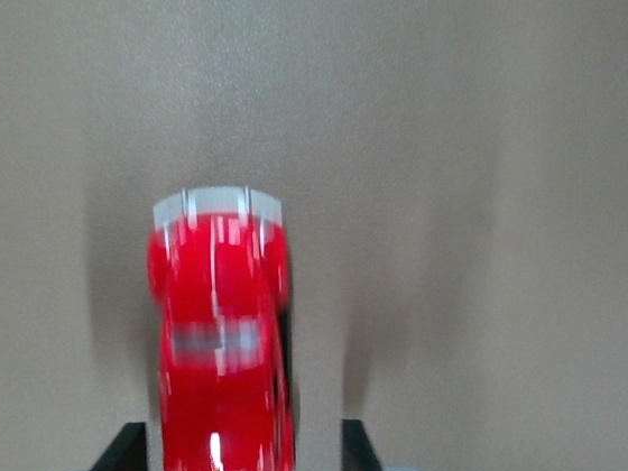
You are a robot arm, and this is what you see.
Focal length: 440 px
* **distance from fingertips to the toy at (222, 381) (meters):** 0.051
